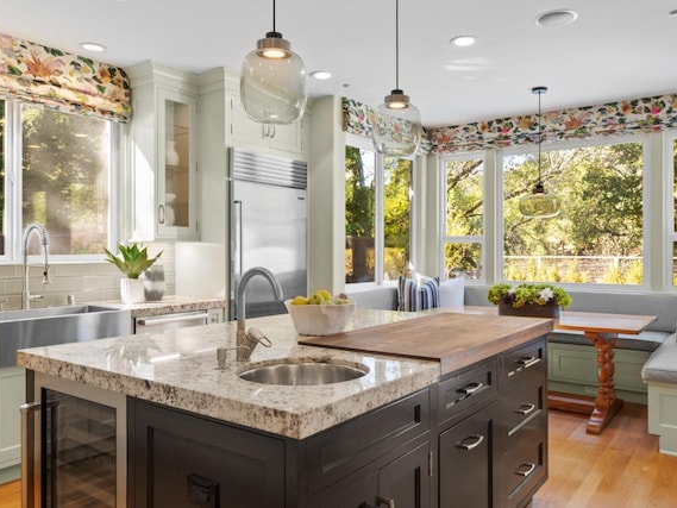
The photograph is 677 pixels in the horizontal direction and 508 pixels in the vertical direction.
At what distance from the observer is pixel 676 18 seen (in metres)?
3.00

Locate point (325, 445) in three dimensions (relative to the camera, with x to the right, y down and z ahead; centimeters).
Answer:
(-3, 43, 121)

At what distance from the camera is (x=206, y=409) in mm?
1270

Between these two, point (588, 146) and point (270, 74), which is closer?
point (270, 74)

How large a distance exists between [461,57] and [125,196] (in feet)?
8.49

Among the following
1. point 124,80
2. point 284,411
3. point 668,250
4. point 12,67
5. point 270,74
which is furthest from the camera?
point 668,250

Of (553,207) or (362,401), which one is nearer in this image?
(362,401)

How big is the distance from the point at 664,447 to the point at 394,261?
2996mm

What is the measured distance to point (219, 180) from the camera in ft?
13.0

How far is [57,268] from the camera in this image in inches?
143

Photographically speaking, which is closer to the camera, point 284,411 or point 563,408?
point 284,411

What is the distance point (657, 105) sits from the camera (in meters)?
4.56

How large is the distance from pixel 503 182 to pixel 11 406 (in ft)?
15.3

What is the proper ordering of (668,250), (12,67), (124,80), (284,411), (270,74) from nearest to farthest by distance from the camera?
(284,411), (270,74), (12,67), (124,80), (668,250)

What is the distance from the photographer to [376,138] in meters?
2.36

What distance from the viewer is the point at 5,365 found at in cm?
282

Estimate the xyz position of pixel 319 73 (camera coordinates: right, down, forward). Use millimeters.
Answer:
(-140, -1338, 4010)

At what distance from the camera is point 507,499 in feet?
7.08

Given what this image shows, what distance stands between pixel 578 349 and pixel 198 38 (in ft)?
12.1

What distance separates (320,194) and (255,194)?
735mm

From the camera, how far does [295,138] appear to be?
14.9 feet

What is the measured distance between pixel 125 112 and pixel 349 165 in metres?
1.96

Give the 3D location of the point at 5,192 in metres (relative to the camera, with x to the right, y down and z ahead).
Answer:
(-2.09, -0.39, 3.46)
